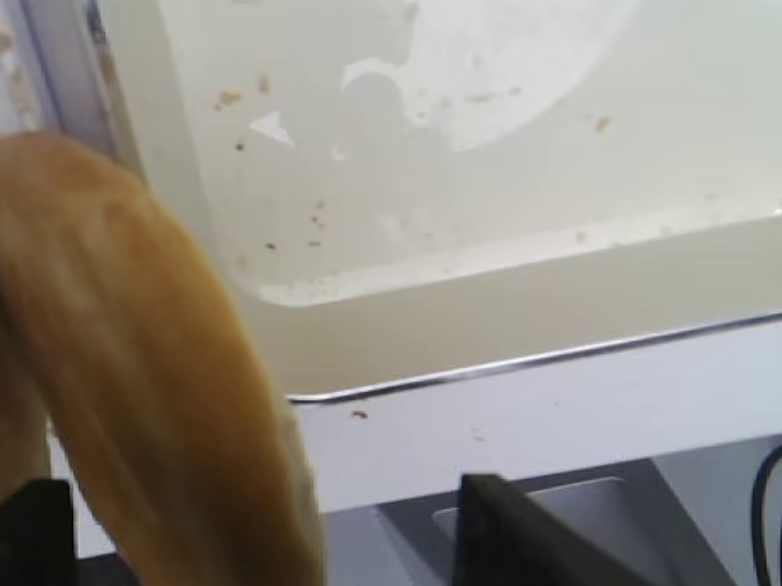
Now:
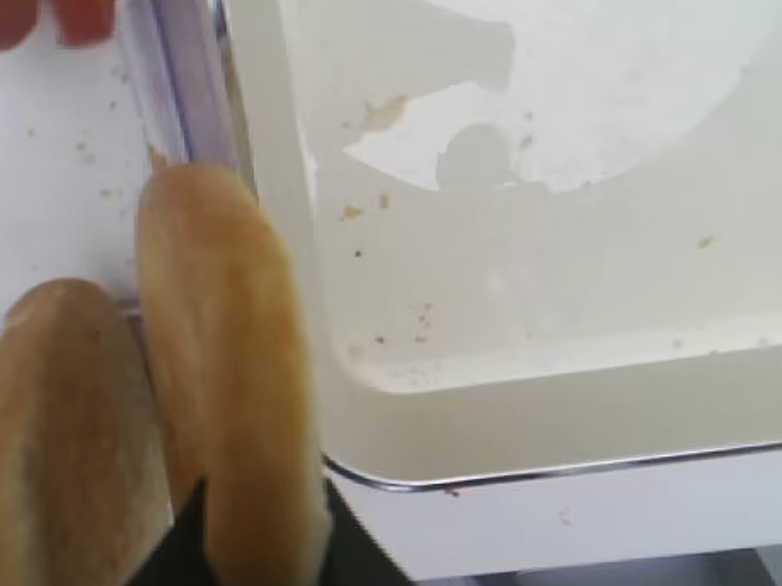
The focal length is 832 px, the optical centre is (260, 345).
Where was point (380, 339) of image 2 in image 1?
[271, 246]
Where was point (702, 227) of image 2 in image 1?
[601, 104]
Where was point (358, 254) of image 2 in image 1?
[240, 147]
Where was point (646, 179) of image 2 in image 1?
[542, 51]
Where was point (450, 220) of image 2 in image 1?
[339, 104]
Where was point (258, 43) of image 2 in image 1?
out of view
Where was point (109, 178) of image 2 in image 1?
out of view
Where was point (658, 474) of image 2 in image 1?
[565, 380]
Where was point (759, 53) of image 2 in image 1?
out of view
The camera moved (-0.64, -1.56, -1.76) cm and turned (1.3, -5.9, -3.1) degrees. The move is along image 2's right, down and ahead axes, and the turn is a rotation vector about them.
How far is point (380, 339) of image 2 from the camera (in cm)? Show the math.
In image 1: (271, 246)
Lens distortion: small
With the camera's turn undone = (271, 246) rotated by (-1.3, 5.9, 3.1) degrees = (362, 268)
Shift in y = 268 − 339 = -71 px
Pixels from centre = 268 − 345 = -77 px
Depth = (focal length × move down − pixels from centre × move ahead) / shift = (832 × (-1.56) − (-77) × (-1.76)) / (-71) = (-1297.92 − 135.52) / (-71) = -1433.44 / (-71) = 20.2 cm
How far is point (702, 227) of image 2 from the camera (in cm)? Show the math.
In image 1: (601, 104)
Lens distortion: small
With the camera's turn undone = (601, 104) rotated by (-1.3, 5.9, 3.1) degrees = (716, 135)
Shift in y = 135 − 227 = -92 px
Pixels from centre = 135 − 345 = -210 px
Depth = (focal length × move down − pixels from centre × move ahead) / shift = (832 × (-1.56) − (-210) × (-1.76)) / (-92) = (-1297.92 − 369.6) / (-92) = -1667.52 / (-92) = 18.1 cm
